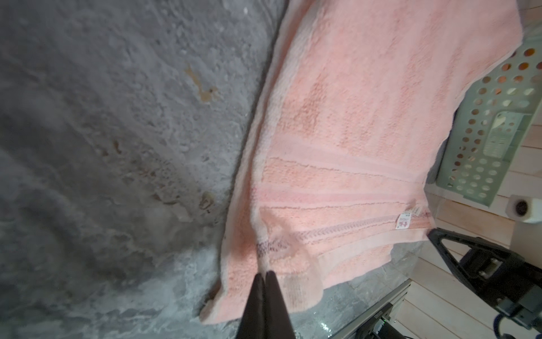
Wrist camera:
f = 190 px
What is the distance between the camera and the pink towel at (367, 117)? around 13.4 cm
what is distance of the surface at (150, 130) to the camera around 7.1 cm
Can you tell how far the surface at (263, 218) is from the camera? around 10.9 cm
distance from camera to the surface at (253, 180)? around 10.0 cm
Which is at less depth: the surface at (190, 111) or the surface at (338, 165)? the surface at (190, 111)
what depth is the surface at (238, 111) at around 8.9 cm
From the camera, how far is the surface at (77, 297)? around 7.3 cm
